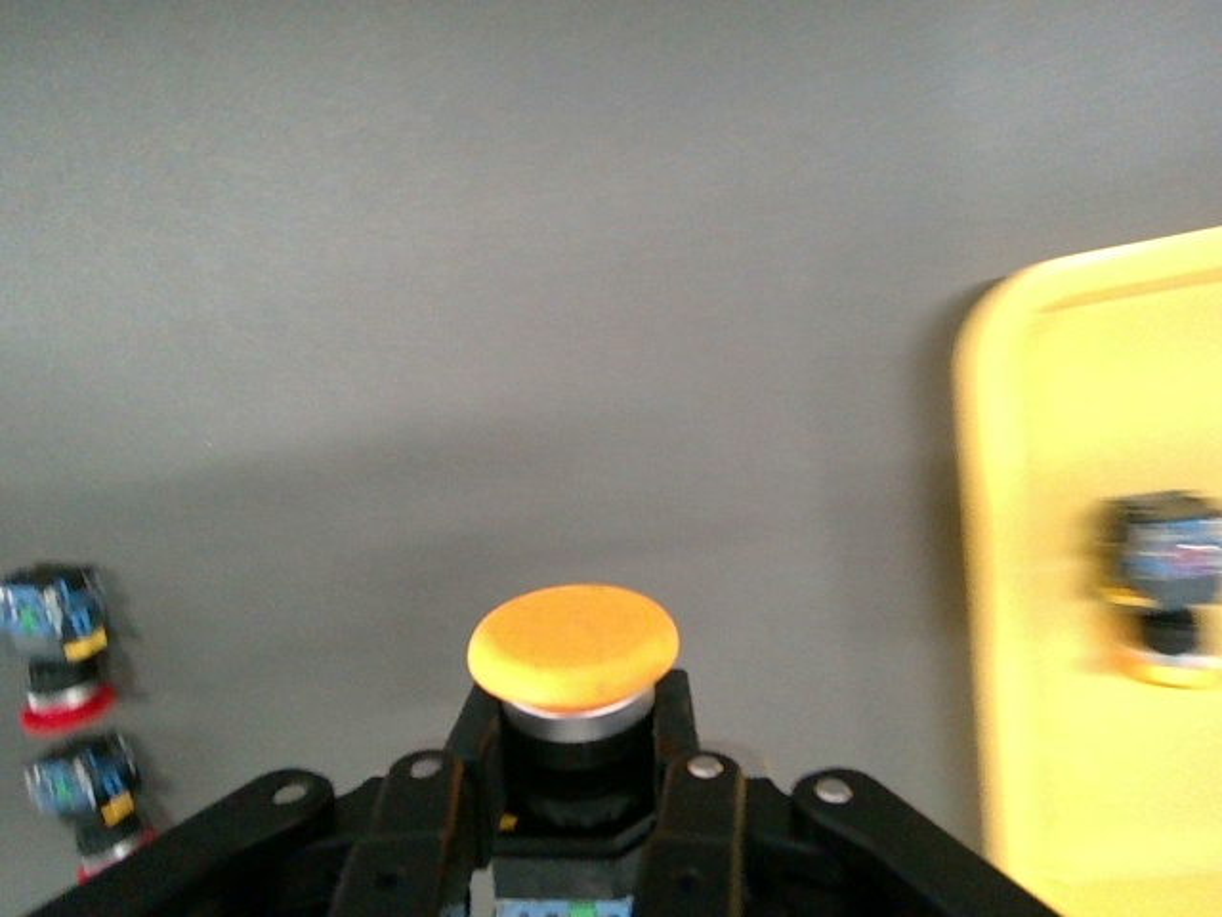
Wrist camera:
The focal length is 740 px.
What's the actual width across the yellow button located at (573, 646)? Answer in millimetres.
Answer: ~40 mm
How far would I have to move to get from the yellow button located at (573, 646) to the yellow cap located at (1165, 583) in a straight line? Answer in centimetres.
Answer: ~26.5 cm
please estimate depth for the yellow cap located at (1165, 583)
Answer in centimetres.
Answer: ~28.4 cm
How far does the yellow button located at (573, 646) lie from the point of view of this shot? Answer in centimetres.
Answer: ~13.9 cm
